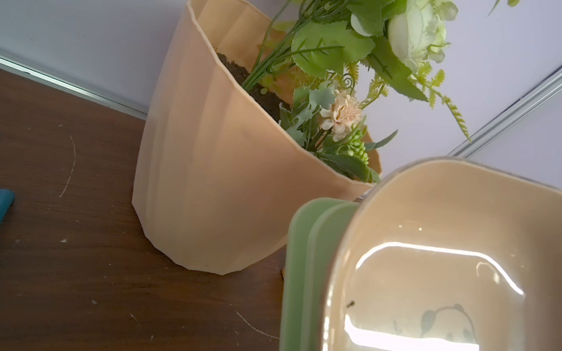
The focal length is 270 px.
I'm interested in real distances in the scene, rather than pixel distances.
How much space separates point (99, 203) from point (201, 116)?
160 mm

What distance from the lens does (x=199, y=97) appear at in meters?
0.171

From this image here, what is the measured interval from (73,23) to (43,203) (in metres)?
0.176

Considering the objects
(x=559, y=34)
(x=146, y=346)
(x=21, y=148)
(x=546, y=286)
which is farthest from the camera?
(x=559, y=34)

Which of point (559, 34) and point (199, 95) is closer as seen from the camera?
point (199, 95)

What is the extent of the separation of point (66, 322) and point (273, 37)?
0.265 meters

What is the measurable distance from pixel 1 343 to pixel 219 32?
0.262 m

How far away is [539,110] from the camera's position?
56.3cm

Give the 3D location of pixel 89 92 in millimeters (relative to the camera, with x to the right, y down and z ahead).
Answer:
(-220, -88, 361)

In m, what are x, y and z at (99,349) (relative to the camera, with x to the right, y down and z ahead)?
(-0.127, 0.115, 0.199)

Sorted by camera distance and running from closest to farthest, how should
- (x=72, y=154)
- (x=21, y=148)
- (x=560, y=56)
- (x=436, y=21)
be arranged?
(x=436, y=21)
(x=21, y=148)
(x=72, y=154)
(x=560, y=56)

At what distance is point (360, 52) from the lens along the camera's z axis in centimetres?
20.5

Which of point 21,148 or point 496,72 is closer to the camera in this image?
point 21,148

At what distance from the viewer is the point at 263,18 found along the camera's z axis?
0.911ft

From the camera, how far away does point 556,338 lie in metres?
0.112

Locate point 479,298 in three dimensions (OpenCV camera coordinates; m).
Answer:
(0.108, 0.062, 0.132)

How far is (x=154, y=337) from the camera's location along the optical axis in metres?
0.223

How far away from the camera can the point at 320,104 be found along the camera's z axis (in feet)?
0.674

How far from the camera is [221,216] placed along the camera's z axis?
20.7 cm

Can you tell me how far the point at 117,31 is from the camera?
32.7cm

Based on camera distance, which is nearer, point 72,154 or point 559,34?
point 72,154

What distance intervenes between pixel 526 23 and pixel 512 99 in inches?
7.37

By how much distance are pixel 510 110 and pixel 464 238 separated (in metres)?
0.646
